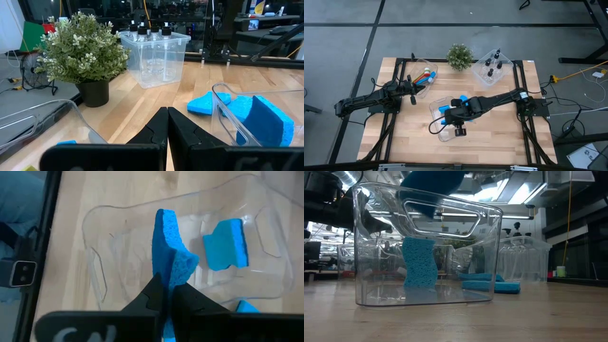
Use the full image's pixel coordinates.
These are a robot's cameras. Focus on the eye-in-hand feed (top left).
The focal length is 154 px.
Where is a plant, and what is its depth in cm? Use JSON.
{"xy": [83, 50], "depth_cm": 31.0}
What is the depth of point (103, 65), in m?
0.33
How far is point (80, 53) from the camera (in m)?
0.31
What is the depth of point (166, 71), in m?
0.50
